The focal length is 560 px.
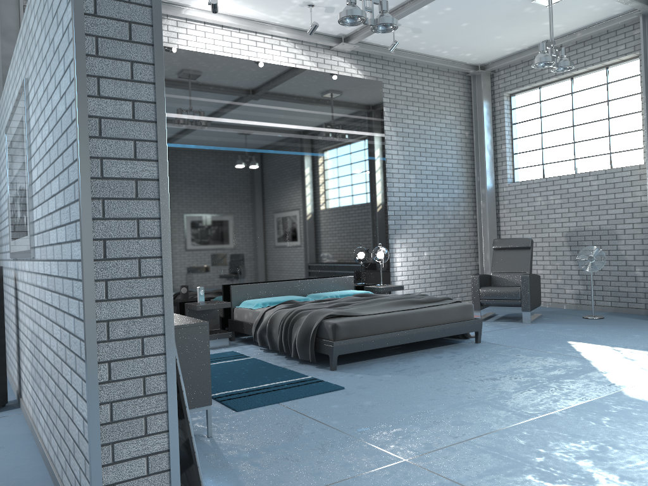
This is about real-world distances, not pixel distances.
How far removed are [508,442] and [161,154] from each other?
2334 millimetres

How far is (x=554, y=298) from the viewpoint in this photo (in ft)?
28.3

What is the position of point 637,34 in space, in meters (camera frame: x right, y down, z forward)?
(4.17, -2.77, 7.47)

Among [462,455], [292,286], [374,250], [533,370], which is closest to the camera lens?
[462,455]

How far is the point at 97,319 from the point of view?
196 cm

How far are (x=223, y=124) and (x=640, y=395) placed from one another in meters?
5.23

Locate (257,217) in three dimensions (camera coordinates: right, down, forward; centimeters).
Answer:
(-84, -33, 715)

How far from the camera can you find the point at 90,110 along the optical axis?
6.44 ft

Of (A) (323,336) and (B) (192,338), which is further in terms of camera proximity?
(A) (323,336)

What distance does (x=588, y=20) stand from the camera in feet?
24.9

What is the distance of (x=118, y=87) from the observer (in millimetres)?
2020

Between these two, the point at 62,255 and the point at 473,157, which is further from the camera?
the point at 473,157

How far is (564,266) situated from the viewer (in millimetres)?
8477

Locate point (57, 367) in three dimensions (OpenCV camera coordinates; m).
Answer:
(-1.21, 0.57, 2.55)

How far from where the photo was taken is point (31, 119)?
3067 mm

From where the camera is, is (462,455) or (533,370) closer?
(462,455)

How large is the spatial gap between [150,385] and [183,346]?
1.18 meters

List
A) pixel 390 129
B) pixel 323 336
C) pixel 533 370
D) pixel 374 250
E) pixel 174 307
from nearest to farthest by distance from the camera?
1. pixel 533 370
2. pixel 323 336
3. pixel 174 307
4. pixel 374 250
5. pixel 390 129

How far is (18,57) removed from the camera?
3.55 m

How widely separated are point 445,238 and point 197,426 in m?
6.40

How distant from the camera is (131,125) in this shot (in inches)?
80.4

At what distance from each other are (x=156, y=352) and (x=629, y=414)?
9.49 ft

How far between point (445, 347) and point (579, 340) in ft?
4.64
